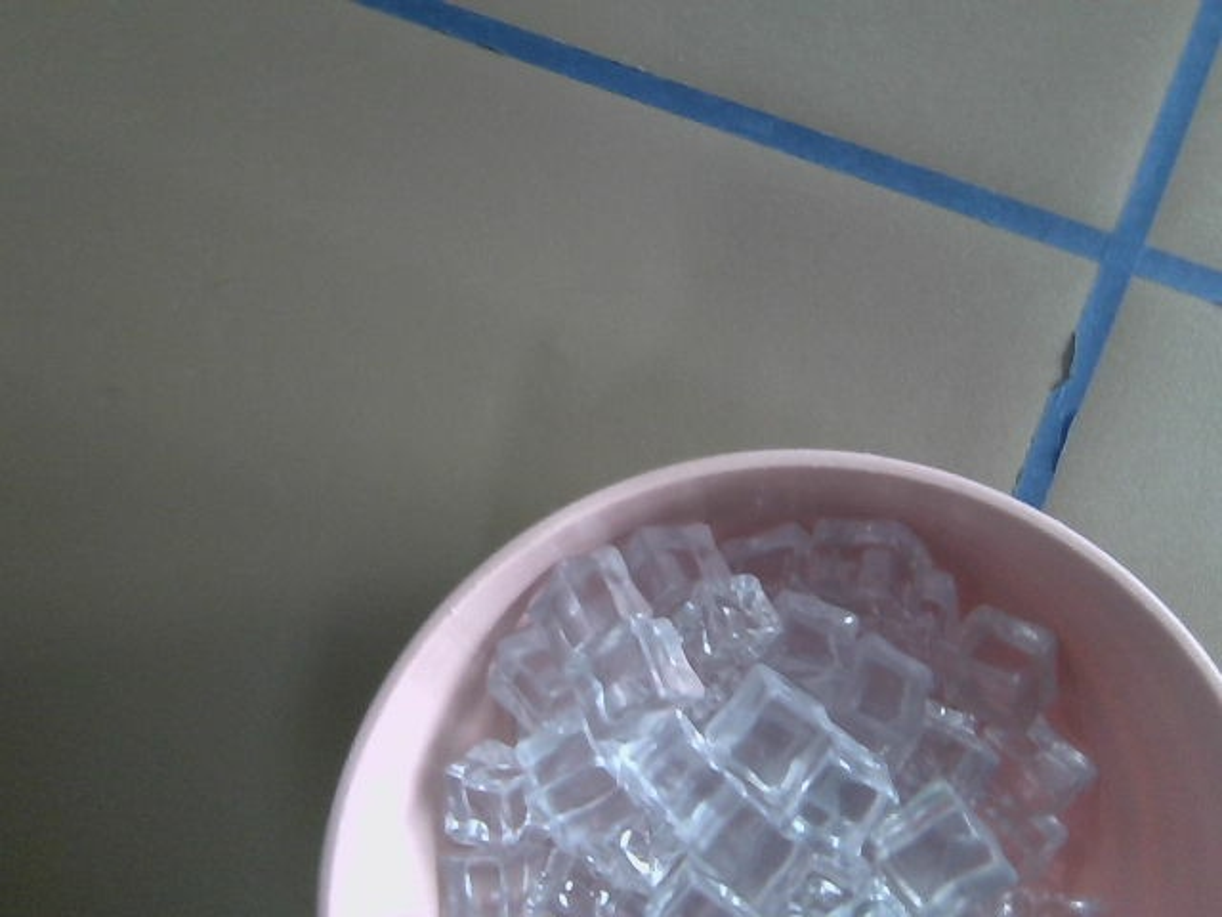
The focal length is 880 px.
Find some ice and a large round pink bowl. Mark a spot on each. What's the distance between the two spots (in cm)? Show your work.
Ice: pixel (485, 782), depth ≈ 23.0 cm
Large round pink bowl: pixel (1138, 682), depth ≈ 20.0 cm
Offset across the image ≈ 15.6 cm
Depth offset = 23.0 - 20.0 = 3.0 cm
Total distance = √(offset across the image² + depth offset²) = √(15.6² + 3.0²) = 15.9 cm
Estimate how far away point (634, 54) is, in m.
0.289
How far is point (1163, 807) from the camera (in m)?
0.209
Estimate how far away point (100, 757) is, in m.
0.293
